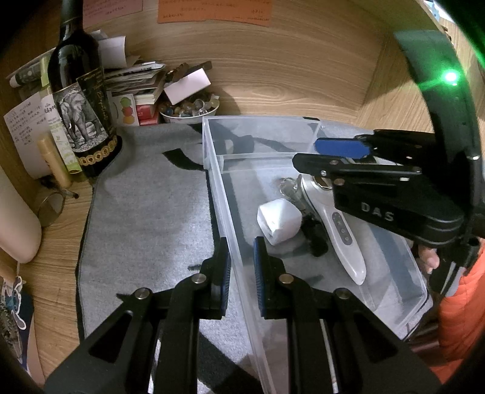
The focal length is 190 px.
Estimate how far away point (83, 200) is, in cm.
19.4
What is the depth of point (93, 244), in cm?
15.3
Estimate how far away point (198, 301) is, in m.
0.066
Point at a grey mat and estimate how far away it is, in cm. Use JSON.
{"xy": [145, 212], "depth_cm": 19.1}
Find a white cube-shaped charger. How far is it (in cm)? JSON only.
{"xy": [279, 219], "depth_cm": 16.2}
